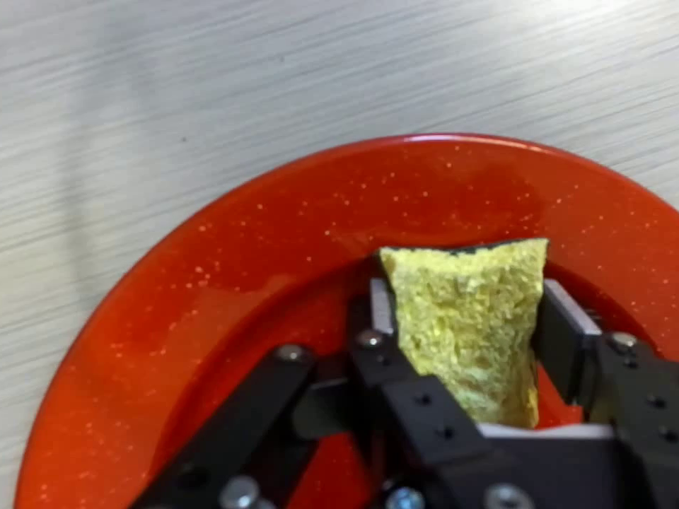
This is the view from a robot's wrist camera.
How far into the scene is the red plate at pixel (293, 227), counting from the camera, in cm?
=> 15.1 centimetres
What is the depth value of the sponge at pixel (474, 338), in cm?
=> 15.1 centimetres
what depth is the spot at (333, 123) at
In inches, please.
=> 6.7 inches
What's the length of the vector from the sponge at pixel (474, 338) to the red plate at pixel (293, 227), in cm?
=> 6.2 centimetres
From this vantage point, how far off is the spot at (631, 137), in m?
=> 0.178 metres
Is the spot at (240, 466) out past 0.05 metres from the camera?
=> Yes
